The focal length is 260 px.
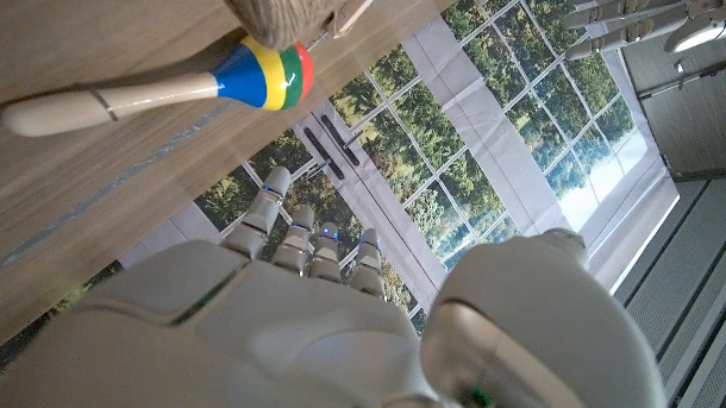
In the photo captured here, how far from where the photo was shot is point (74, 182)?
216mm

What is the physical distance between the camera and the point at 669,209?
889 millimetres

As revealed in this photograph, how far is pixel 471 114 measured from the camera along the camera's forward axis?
693 mm

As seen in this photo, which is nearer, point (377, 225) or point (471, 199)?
point (377, 225)

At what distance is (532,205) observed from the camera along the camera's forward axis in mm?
728

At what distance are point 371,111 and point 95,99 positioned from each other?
0.516m

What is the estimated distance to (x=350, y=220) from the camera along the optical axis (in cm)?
58.2

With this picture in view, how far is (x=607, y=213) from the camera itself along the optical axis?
80.9 cm

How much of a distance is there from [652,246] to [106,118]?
4.174 feet

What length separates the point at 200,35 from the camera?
0.184 metres

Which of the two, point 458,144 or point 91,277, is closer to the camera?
point 91,277

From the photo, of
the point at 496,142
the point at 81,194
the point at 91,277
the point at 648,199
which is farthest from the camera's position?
the point at 648,199

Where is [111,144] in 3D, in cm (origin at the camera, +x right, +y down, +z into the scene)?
(-19.8, -4.3, 21.0)

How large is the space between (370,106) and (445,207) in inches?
11.28

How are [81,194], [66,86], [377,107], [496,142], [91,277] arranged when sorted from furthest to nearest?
1. [496,142]
2. [377,107]
3. [91,277]
4. [81,194]
5. [66,86]

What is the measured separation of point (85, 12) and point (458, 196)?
2.153 feet

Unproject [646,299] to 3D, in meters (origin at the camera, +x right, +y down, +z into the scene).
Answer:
(0.843, 0.263, 0.775)

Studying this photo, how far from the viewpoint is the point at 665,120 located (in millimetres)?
834

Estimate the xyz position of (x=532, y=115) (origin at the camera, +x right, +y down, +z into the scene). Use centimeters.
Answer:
(47.2, -22.5, 74.7)

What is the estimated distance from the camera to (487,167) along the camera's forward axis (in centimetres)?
69.4

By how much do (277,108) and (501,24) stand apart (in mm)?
786

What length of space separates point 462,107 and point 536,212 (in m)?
0.337

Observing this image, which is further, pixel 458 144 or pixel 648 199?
pixel 648 199
